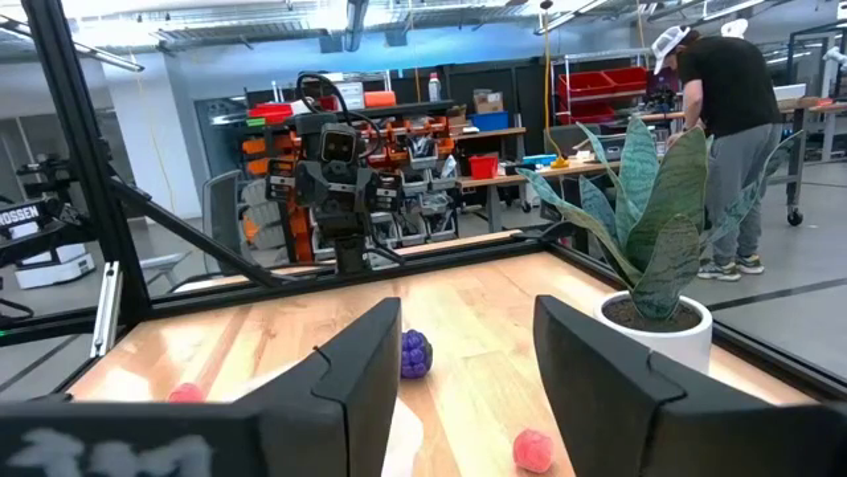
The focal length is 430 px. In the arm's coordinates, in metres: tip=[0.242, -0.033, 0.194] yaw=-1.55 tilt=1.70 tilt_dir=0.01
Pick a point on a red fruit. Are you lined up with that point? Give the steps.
Red fruit: at (534, 444)
Spot straight below the gripper: below the image
Error right in the image ≈ 0.047 m
Error up in the image ≈ 0.168 m
Image right, in the arm's axes = (cos(yaw), sin(yaw)) = (cos(-1.55), sin(-1.55)) = (0.021, -1.000)
Image up, in the arm's axes = (-sin(yaw), cos(yaw)) = (1.000, 0.021)
Move = error right · image right + error up · image up = 0.047 · (0.021, -1.000) + 0.168 · (1.000, 0.021) = (0.169, -0.043) m
Goal = tip + move = (0.242, -0.033) + (0.169, -0.043) = (0.411, -0.076) m
Length of the move = √(0.169² + (-0.043)²) = 0.174 m
Lined up (within 0.02 m)? 0.174 ≥ 0.02, so no
